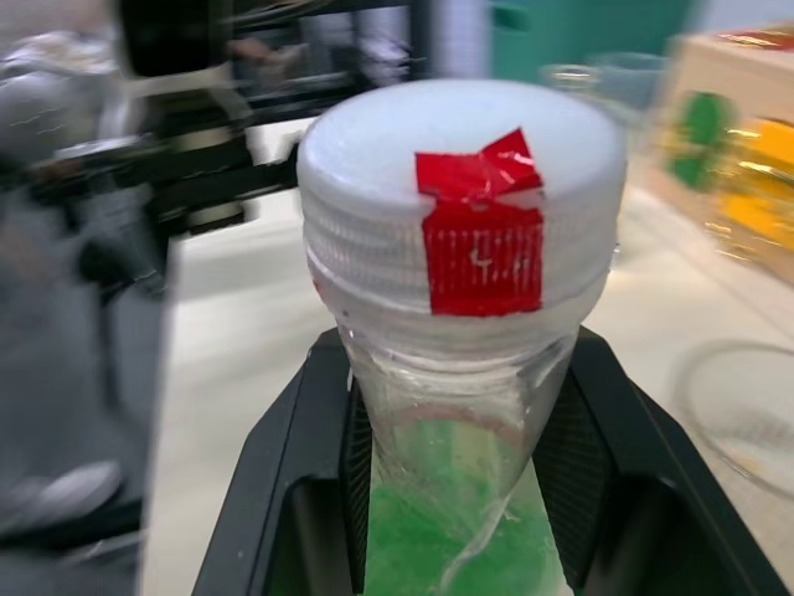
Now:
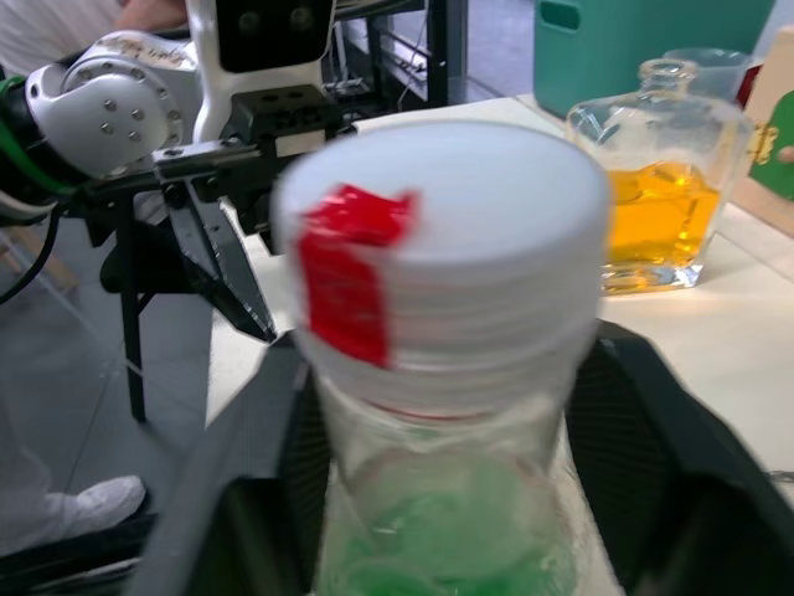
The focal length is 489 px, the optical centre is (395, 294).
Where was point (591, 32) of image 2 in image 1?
[539, 33]
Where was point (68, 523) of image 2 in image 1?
[40, 512]
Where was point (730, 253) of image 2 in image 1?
[643, 238]
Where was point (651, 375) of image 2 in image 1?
on the gripper
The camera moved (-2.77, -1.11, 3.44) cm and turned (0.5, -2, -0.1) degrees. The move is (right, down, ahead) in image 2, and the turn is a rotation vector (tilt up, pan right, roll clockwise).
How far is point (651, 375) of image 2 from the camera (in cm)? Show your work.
In image 1: it moves with the camera, so can't triangulate
Estimated depth ≈ 6.8 cm
